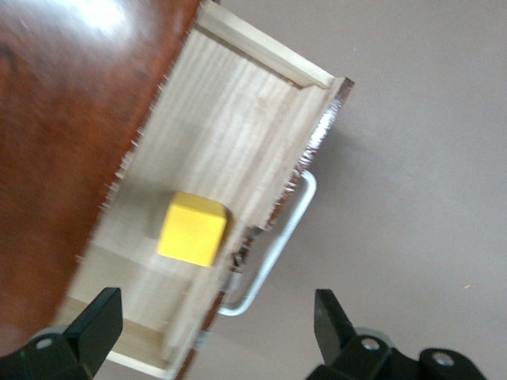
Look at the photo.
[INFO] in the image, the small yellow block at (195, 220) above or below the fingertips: above
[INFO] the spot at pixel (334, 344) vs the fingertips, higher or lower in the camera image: lower
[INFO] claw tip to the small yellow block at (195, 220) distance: 0.13 m
